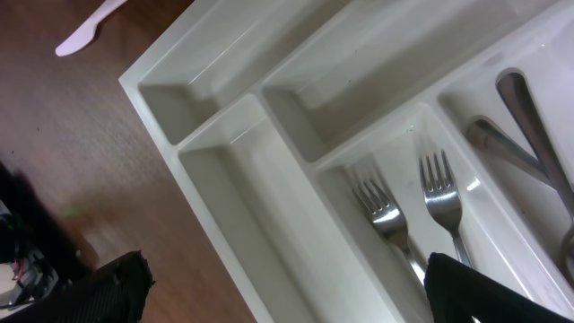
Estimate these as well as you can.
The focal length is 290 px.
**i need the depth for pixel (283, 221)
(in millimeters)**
The camera sees pixel (283, 221) at a depth of 294 millimeters.

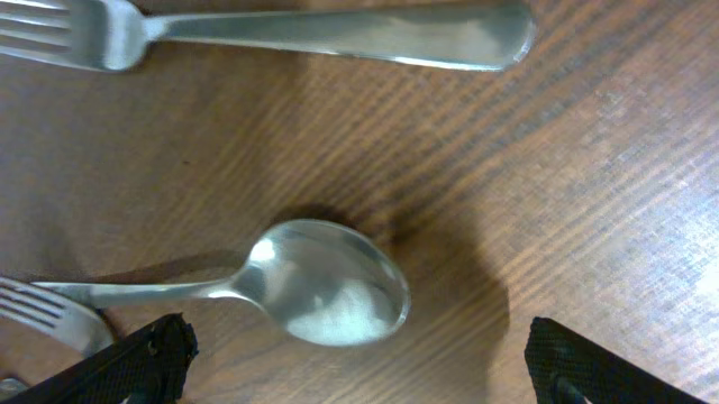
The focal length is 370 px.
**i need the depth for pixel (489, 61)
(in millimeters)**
The camera sees pixel (489, 61) at a depth of 102 millimeters.

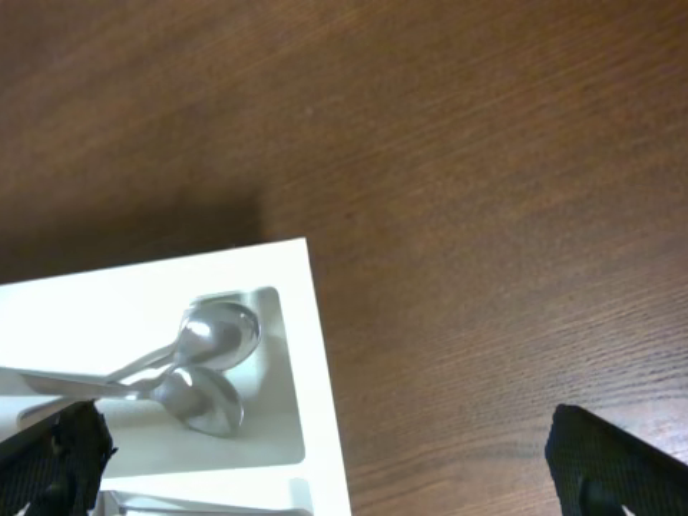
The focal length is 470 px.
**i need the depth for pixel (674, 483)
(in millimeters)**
The camera sees pixel (674, 483) at a depth of 64 millimeters.

